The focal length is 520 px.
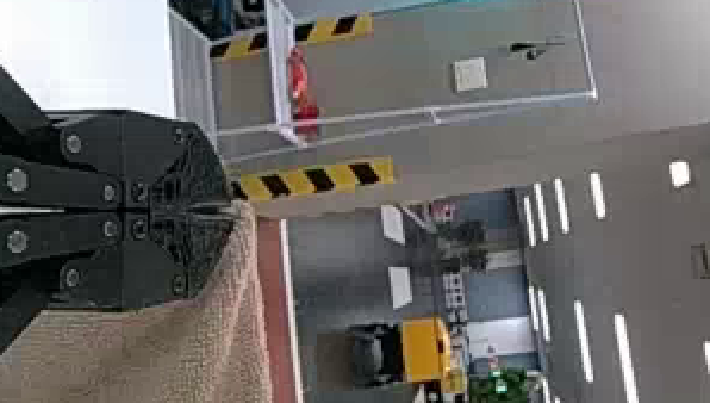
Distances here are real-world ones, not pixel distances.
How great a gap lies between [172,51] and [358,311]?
10.578ft

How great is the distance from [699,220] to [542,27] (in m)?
2.361

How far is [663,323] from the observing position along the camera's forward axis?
438.2 cm

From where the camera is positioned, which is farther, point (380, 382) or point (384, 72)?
point (380, 382)

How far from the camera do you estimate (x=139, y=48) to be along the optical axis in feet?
1.582

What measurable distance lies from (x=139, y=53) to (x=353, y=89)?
1715mm

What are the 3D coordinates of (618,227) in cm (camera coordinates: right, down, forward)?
(291.0, 28.9, 543.3)

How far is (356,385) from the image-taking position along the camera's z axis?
4.296 m

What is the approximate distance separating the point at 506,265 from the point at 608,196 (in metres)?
7.122

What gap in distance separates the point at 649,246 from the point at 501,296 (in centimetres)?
819.0

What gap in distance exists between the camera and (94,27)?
16.90 inches

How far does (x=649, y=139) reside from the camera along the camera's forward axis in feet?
6.455

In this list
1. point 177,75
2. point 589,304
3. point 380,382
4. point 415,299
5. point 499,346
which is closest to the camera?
point 177,75

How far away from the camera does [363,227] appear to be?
5.511 meters

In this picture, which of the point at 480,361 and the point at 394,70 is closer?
the point at 394,70

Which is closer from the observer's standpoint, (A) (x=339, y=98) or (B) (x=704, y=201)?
(A) (x=339, y=98)

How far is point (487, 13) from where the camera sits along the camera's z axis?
2.059m

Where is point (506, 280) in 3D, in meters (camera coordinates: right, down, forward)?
(3.772, 1.954, 12.489)

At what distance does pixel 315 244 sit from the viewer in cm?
379.6

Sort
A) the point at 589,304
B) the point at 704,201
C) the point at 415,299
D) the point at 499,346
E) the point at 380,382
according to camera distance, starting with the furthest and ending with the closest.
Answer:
the point at 499,346
the point at 415,299
the point at 589,304
the point at 380,382
the point at 704,201

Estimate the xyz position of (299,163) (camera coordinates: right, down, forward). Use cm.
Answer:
(-22.2, -15.5, 215.1)

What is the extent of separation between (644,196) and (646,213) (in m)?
0.156

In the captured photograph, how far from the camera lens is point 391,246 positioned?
707.8 centimetres
